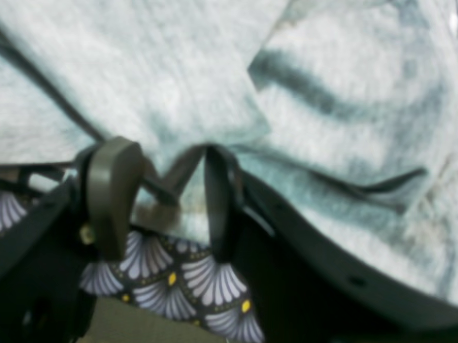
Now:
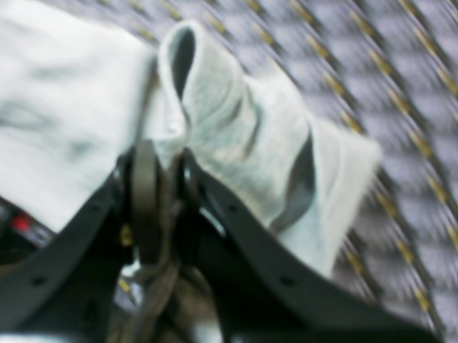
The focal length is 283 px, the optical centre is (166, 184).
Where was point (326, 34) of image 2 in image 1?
out of view
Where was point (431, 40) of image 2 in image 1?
out of view
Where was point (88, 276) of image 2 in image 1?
on the gripper
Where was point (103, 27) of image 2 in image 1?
out of view
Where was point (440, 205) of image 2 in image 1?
out of view
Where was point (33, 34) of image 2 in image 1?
out of view
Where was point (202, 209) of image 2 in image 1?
on the gripper
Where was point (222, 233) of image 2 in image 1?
on the gripper
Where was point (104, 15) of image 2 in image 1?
out of view
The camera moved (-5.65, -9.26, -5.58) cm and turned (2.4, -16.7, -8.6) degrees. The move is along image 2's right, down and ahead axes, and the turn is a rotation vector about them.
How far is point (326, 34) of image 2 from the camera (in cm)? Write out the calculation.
Same point in image 1: out of view, so can't triangulate
Depth ≈ 19.3 cm
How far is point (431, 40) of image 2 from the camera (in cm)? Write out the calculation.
Same point in image 1: out of view, so can't triangulate
Depth ≈ 17.4 cm
